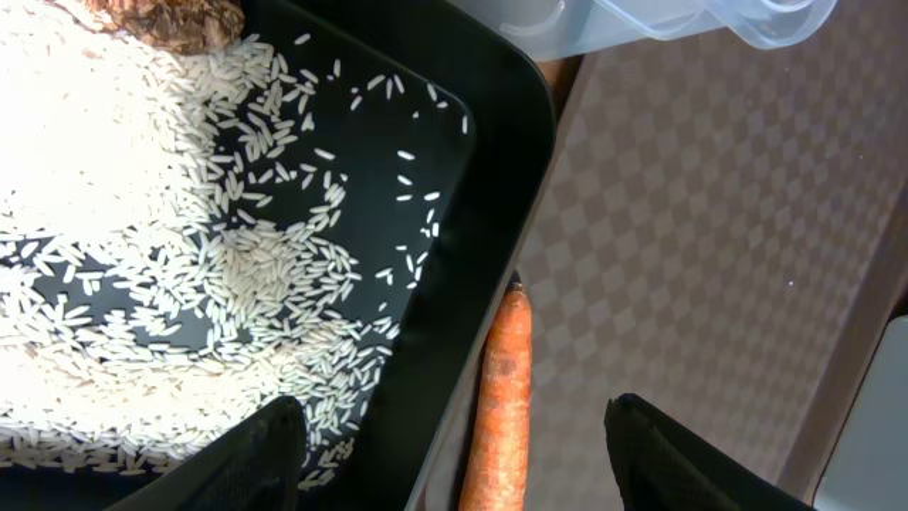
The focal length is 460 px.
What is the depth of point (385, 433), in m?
0.17
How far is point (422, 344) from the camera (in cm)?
17.4
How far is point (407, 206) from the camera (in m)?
0.17
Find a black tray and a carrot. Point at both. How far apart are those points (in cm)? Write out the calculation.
Black tray: pixel (423, 34), depth ≈ 14.3 cm
Carrot: pixel (493, 488), depth ≈ 18.9 cm
Offset in the image plane ≈ 16.7 cm
Depth offset = 18.9 − 14.3 = 4.6 cm
Total distance = √(offset in the image plane² + depth offset²) = √(16.7² + 4.6²) = 17.3 cm
